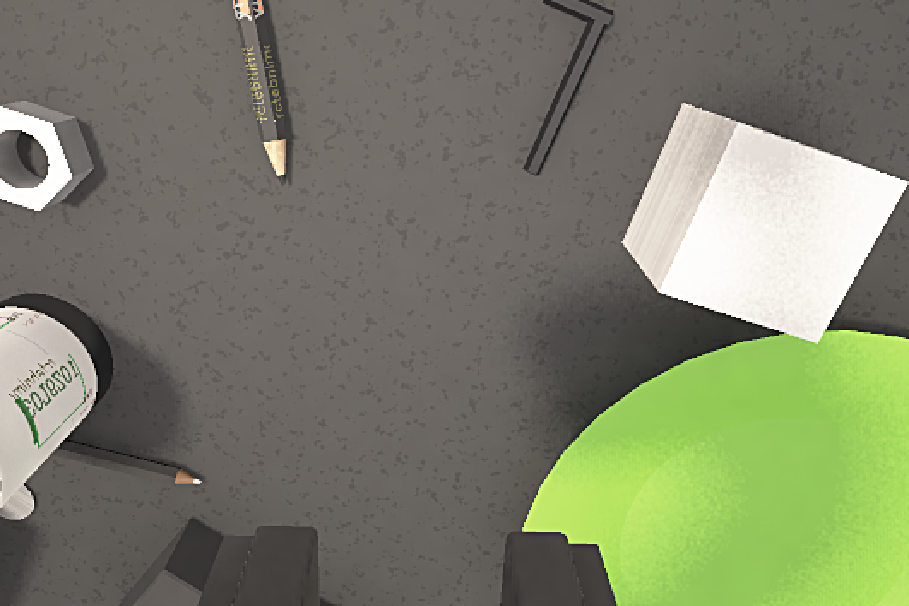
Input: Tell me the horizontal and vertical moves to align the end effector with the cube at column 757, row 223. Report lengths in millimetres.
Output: Needs 100 millimetres to the right and 20 millimetres up to point at the cube at column 757, row 223.
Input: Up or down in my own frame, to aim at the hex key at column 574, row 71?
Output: Should be up.
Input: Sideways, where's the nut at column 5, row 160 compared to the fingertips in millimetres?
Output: Probably 148 millimetres to the left.
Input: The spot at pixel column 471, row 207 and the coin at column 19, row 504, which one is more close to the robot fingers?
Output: The nearer one: the spot at pixel column 471, row 207.
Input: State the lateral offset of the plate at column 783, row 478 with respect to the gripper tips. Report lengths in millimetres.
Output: Close to 150 millimetres to the right.
